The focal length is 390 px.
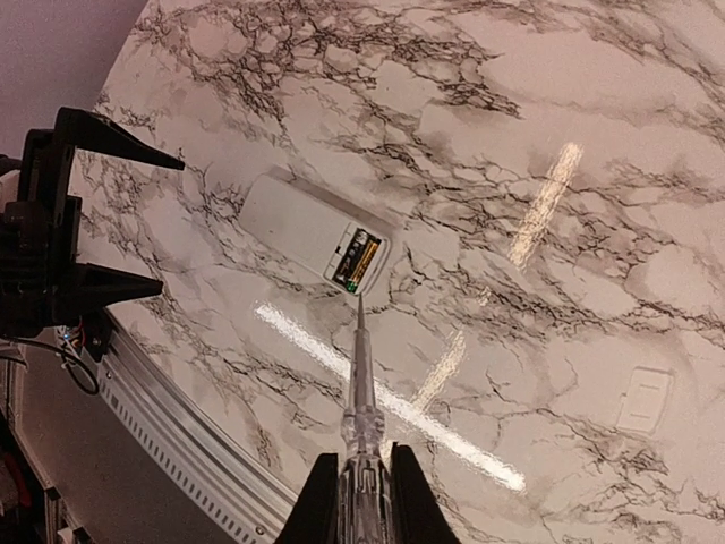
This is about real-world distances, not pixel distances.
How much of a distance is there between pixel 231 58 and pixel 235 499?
472 mm

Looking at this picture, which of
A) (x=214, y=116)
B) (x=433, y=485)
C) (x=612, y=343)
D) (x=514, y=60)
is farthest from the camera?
(x=214, y=116)

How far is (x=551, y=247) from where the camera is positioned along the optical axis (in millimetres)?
254

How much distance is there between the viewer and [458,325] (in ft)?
0.916

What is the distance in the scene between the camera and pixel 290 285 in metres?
0.331

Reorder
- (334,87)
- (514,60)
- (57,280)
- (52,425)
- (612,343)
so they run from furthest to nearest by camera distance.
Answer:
1. (52,425)
2. (334,87)
3. (514,60)
4. (612,343)
5. (57,280)

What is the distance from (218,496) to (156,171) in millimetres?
374

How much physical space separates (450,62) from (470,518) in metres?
0.375

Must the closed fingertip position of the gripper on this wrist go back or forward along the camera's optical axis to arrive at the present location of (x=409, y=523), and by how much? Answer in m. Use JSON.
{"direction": "back", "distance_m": 0.033}

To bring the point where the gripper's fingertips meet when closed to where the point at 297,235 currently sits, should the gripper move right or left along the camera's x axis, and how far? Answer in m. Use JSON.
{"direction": "left", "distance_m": 0.047}

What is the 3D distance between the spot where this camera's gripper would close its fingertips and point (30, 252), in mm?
164

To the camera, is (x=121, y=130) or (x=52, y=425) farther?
(x=52, y=425)

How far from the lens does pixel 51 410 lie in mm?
518

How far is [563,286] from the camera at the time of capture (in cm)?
25.0

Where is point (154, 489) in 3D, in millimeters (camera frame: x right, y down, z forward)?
(-260, 287, 410)

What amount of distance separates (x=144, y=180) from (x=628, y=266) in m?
0.487

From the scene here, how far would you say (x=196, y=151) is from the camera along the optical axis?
0.376 m

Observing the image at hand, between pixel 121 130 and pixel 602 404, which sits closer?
pixel 121 130

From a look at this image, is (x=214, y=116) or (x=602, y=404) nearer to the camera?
(x=602, y=404)

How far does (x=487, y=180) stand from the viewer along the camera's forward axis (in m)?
0.271

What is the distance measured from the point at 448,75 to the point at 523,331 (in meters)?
0.206

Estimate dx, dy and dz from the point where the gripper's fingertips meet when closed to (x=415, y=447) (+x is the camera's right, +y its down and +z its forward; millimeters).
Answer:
(47, 91, 195)

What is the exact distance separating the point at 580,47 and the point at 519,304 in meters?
0.211

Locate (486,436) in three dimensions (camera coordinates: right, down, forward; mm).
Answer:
(102, 128, 269)

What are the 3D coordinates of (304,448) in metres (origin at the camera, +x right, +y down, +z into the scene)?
(-0.045, 0.162, 0.327)

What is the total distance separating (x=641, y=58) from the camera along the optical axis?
0.219 metres

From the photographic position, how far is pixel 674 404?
0.700 ft
